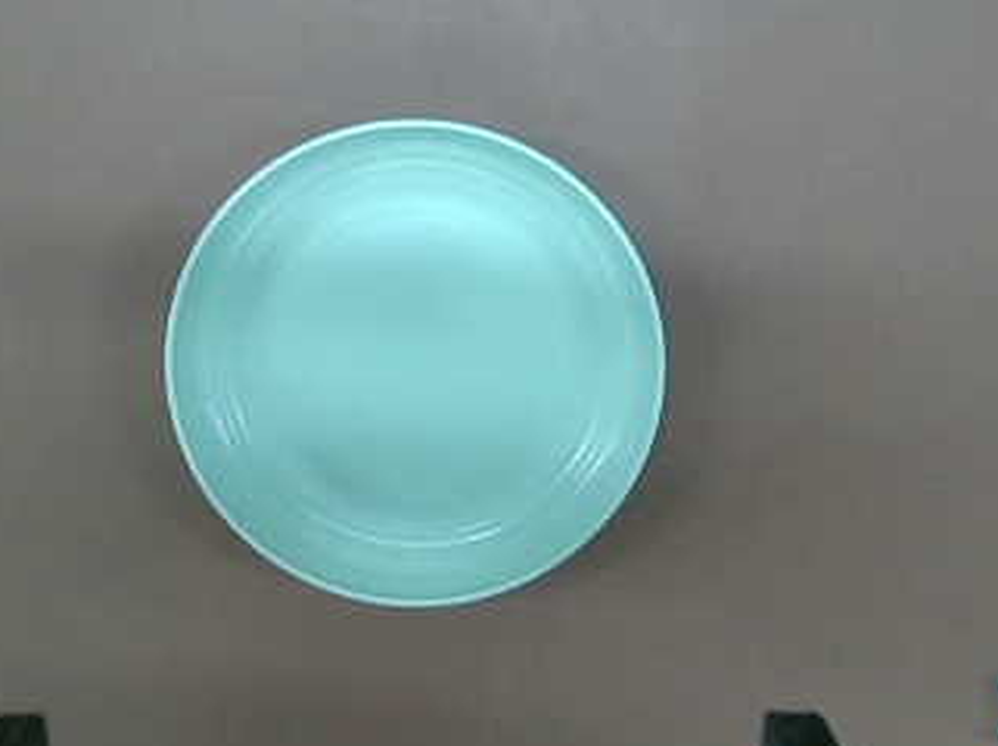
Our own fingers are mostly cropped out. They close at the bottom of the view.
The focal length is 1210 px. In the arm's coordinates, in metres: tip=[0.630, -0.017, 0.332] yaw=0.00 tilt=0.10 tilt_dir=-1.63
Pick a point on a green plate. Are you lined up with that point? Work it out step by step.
Green plate: at (418, 331)
Spot straight below the gripper: (464, 282)
Error right in the picture ≈ -0.019 m
Error up in the picture ≈ -0.020 m
Picture right, in the arm's axes = (cos(yaw), sin(yaw)) = (cos(0.00), sin(0.00)) = (1.000, 0.000)
Picture up, in the arm's axes = (-sin(yaw), cos(yaw)) = (0.000, 1.000)
Move = error right × picture right + error up × picture up = -0.019 × (1.000, 0.000) + (-0.020) × (0.000, 1.000) = (-0.019, -0.020) m
Goal = tip + move = (0.630, -0.017) + (-0.019, -0.020) = (0.611, -0.037) m
Distance to move = √((-0.019)² + (-0.020)²) = 0.028 m
Lined up (within 0.02 m)? 0.028 ≥ 0.02, so no
